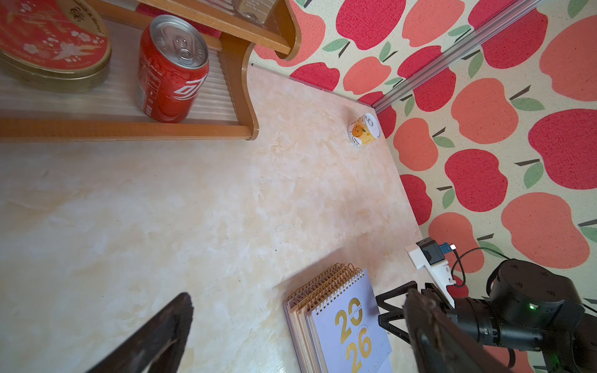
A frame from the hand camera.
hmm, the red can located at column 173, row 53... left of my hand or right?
left
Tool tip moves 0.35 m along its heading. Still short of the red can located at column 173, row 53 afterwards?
no
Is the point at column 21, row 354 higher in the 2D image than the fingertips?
no
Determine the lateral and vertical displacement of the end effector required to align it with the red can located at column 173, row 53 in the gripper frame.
0.120 m to the left, 0.102 m up
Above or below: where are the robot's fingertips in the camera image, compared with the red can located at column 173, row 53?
below
